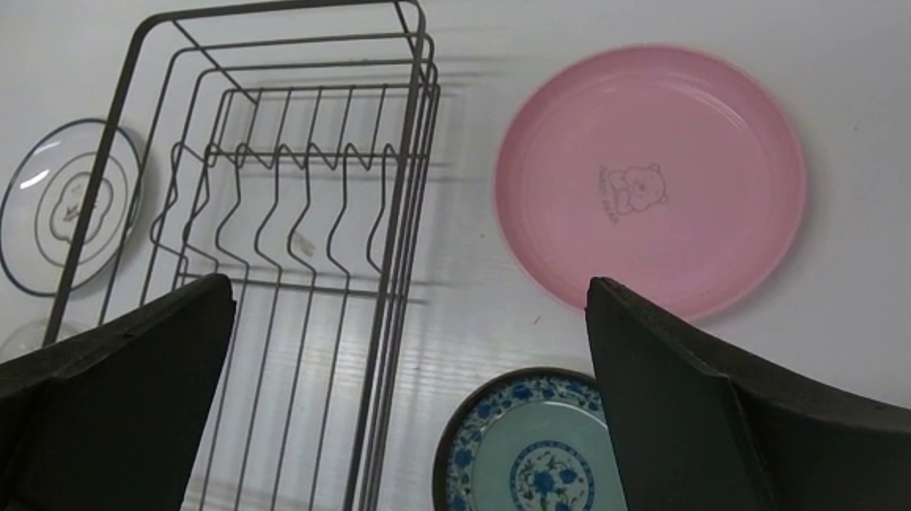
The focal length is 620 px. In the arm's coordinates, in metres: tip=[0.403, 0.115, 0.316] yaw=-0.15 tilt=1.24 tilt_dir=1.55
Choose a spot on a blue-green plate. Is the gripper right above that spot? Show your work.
Blue-green plate: at (531, 507)
Going straight down, the gripper lands at: (574, 381)
Offset right in the image ≈ -0.034 m
Offset up in the image ≈ -0.078 m
Image right, in the arm's axes = (cos(yaw), sin(yaw)) = (cos(-0.15), sin(-0.15)) = (0.989, -0.149)
Image up, in the arm's axes = (-sin(yaw), cos(yaw)) = (0.149, 0.989)
Move = offset right · image right + offset up · image up = -0.034 · (0.989, -0.149) + (-0.078) · (0.149, 0.989) = (-0.045, -0.072) m
Goal = tip + move = (0.403, 0.115) + (-0.045, -0.072) = (0.358, 0.043) m
Distance to move = √((-0.045)² + (-0.072)²) = 0.085 m
Lined up (within 0.02 m)? 0.085 ≥ 0.02, so no
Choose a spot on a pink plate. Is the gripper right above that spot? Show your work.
Pink plate: at (653, 164)
Going straight down, the gripper lands at: (574, 381)
Offset right in the image ≈ 0.065 m
Offset up in the image ≈ 0.146 m
Image right, in the arm's axes = (cos(yaw), sin(yaw)) = (cos(-0.15), sin(-0.15)) = (0.989, -0.149)
Image up, in the arm's axes = (-sin(yaw), cos(yaw)) = (0.149, 0.989)
Move = offset right · image right + offset up · image up = 0.065 · (0.989, -0.149) + 0.146 · (0.149, 0.989) = (0.086, 0.135) m
Goal = tip + move = (0.403, 0.115) + (0.086, 0.135) = (0.489, 0.250) m
Distance to move = √(0.086² + 0.135²) = 0.160 m
Lined up (within 0.02 m)? 0.160 ≥ 0.02, so no
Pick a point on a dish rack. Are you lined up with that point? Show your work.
Dish rack: at (279, 117)
Going straight down, the gripper lands at: (574, 381)
Offset right in the image ≈ -0.246 m
Offset up in the image ≈ 0.235 m
Image right, in the arm's axes = (cos(yaw), sin(yaw)) = (cos(-0.15), sin(-0.15)) = (0.989, -0.149)
Image up, in the arm's axes = (-sin(yaw), cos(yaw)) = (0.149, 0.989)
Move = offset right · image right + offset up · image up = -0.246 · (0.989, -0.149) + 0.235 · (0.149, 0.989) = (-0.208, 0.269) m
Goal = tip + move = (0.403, 0.115) + (-0.208, 0.269) = (0.195, 0.384) m
Distance to move = √((-0.208)² + 0.269²) = 0.340 m
Lined up (within 0.02 m)? 0.340 ≥ 0.02, so no
